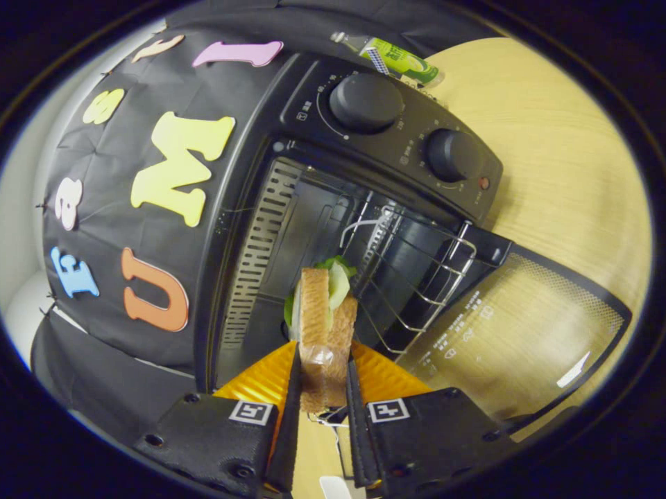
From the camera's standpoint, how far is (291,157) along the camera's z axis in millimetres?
99

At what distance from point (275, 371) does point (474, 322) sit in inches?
5.79

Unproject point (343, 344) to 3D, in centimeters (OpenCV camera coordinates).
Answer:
(0.7, 6.1, 11.6)

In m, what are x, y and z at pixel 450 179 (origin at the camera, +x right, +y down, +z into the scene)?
(0.070, -0.047, 0.112)

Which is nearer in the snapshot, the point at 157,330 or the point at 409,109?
the point at 409,109

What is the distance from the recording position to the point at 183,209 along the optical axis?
476 mm

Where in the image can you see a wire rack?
[421,263]

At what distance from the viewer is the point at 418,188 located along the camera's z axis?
114mm

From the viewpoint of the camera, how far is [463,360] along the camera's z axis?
13.0cm

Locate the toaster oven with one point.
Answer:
(303,173)

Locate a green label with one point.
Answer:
[397, 59]

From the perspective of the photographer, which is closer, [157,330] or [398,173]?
[398,173]

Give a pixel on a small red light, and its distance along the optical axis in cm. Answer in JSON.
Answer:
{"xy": [483, 183], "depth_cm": 12.4}

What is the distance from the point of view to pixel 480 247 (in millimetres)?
124

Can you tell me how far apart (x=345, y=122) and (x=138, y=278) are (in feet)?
2.445

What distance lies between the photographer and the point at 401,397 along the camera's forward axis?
73 mm

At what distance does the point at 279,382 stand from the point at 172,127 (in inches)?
28.31

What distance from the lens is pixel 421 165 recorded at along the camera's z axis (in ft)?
0.359

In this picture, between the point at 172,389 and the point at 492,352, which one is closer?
the point at 492,352

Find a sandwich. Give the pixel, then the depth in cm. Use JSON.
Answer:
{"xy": [325, 333], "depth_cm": 11.8}

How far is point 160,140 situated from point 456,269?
2.457ft

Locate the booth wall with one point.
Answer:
(102,208)

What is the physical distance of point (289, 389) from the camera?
83mm
